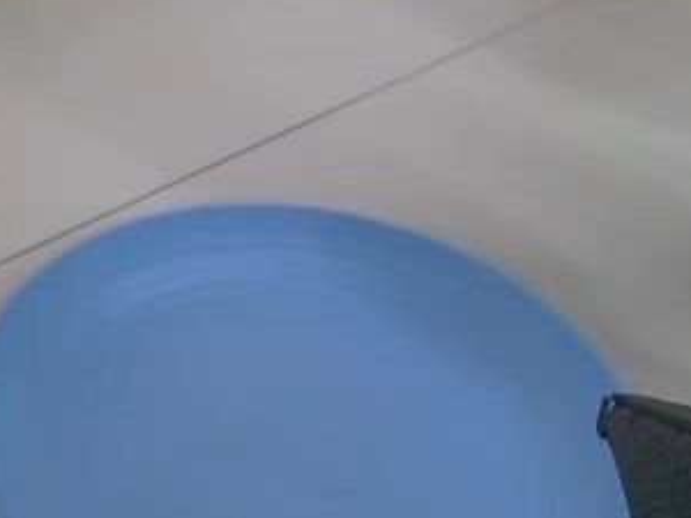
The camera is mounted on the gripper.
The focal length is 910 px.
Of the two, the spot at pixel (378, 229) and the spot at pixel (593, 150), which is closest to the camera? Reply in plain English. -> That would be the spot at pixel (378, 229).
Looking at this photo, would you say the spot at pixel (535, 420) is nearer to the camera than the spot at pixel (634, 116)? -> Yes
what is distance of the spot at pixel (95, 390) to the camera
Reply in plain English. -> 10.1 inches.
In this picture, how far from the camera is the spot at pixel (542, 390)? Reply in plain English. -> It's about 11.3 inches away.
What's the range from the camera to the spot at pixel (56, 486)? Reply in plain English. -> About 8.9 inches.
